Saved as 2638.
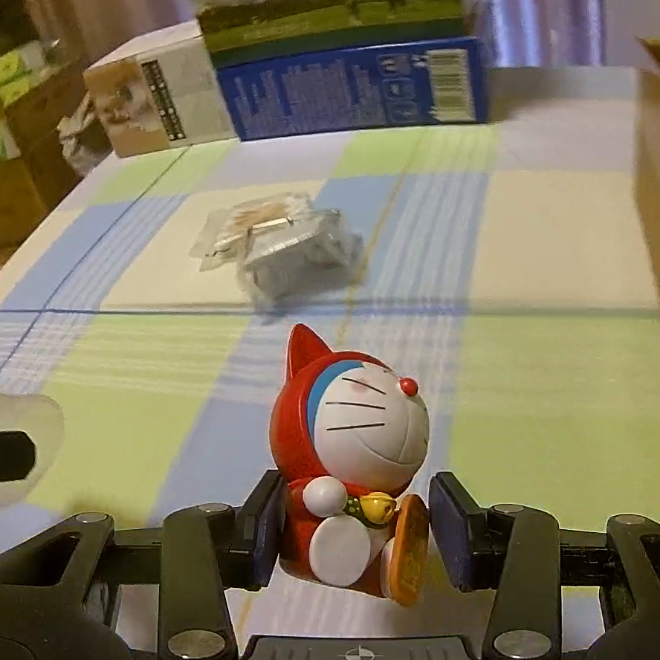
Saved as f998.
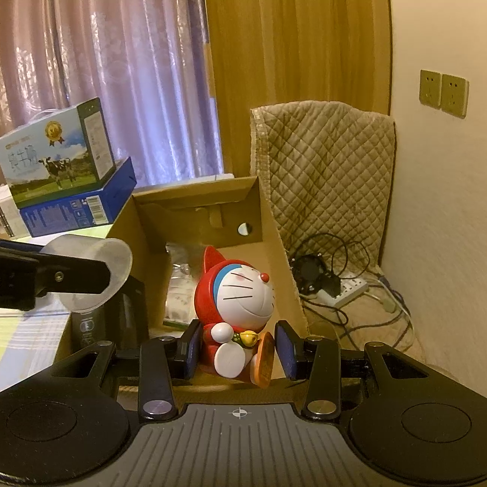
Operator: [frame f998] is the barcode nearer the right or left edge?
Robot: left
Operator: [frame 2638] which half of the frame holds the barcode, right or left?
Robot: right
